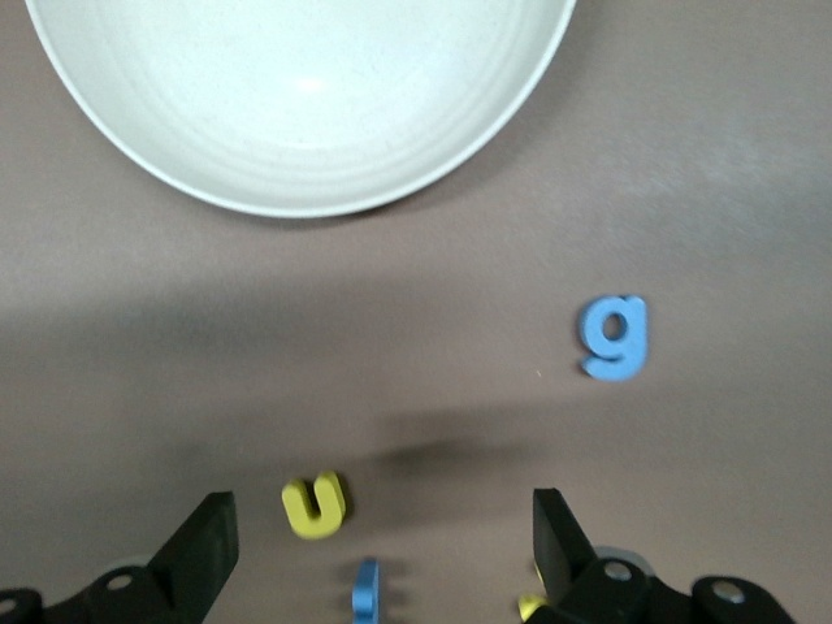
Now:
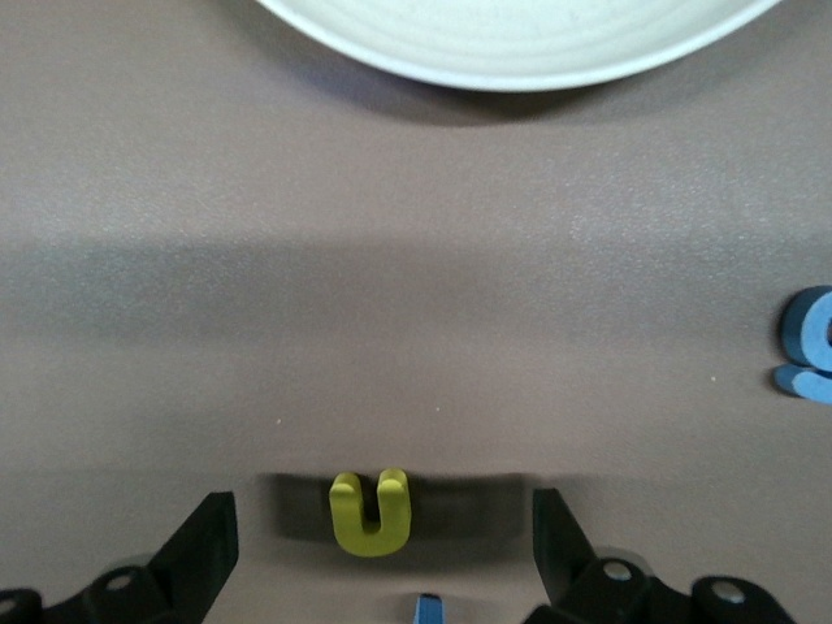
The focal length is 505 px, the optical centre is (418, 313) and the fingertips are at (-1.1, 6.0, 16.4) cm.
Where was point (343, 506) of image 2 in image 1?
[293, 503]
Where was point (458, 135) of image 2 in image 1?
[328, 234]
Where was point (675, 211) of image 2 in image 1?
[488, 259]
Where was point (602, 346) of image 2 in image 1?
[459, 360]
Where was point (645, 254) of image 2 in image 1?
[475, 291]
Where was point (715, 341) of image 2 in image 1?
[535, 346]
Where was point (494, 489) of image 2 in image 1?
[401, 473]
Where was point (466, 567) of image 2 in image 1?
[390, 534]
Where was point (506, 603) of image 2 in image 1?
[426, 559]
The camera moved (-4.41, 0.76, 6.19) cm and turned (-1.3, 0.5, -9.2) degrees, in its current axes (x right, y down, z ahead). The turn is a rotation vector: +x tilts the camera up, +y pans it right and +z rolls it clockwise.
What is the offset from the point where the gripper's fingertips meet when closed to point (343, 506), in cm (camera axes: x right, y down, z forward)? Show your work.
In image 1: (293, 503)
Lens distortion: small
Corrected for the turn = (293, 503) rotated by (1.3, -0.5, 9.2) degrees = (262, 468)
Shift in x = 262 - 343 = -81 px
Pixels from centre = 262 - 418 = -156 px
Depth = (focal length × move right - pixels from centre × move ahead) / shift = (505 × (-4.41) - (-156) × 6.19) / (-81) = (-2227.05 - (-965.64)) / (-81) = -1261.41 / (-81) = 15.6 cm
Right of the camera = (x - centre x) × depth / focal length = (343 - 418) × 15.6 / 505 = -2.3 cm
Down from the camera = (y - centre y) × depth / focal length = (506 - 313) × 15.6 / 505 = 6.0 cm
Offset = (right, down, depth) - fingertips = (-2.3, 6.0, 15.6) - (-1.1, 6.0, 16.4) = (-1.2, 0.0, -0.8) cm
Between the fingers? yes
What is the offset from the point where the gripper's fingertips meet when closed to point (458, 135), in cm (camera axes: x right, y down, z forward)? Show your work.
In image 1: (328, 234)
Lens distortion: small
Corrected for the turn = (328, 234) rotated by (1.3, -0.5, 9.2) degrees = (338, 208)
Shift in x = 338 - 458 = -120 px
Pixels from centre = 338 - 418 = -80 px
Depth = (focal length × move right - pixels from centre × move ahead) / shift = (505 × (-4.41) - (-80) × 6.19) / (-120) = (-2227.05 - (-495.2)) / (-120) = -1731.85 / (-120) = 14.4 cm
Right of the camera = (x - centre x) × depth / focal length = (458 - 418) × 14.4 / 505 = 1.1 cm
Down from the camera = (y - centre y) × depth / focal length = (135 - 313) × 14.4 / 505 = -5.1 cm
Offset = (right, down, depth) - fingertips = (1.1, -5.1, 14.4) - (-1.1, 6.0, 16.4) = (2.2, -11.1, -2.0) cm
Between the fingers? no
